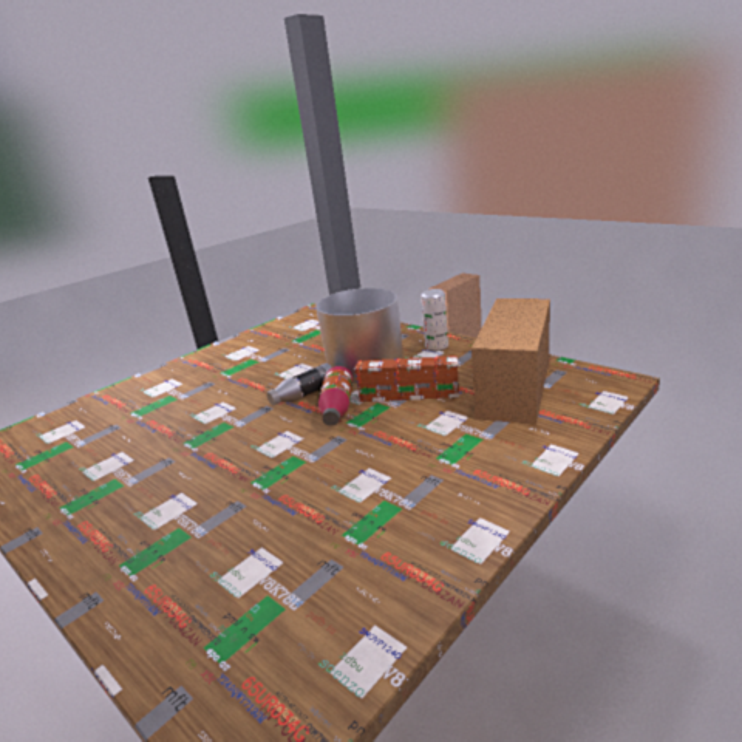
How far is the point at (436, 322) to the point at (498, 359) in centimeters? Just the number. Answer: 33.7
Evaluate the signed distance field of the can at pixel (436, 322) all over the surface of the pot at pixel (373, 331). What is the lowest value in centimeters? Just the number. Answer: 6.2
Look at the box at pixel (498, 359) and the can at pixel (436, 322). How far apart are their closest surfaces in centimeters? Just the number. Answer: 13.3
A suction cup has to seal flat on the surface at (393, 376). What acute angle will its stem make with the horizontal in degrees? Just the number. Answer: 0
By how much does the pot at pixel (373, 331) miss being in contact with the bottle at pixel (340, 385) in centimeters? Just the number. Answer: 2.7
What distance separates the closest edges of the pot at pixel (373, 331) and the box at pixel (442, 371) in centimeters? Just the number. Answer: 4.5
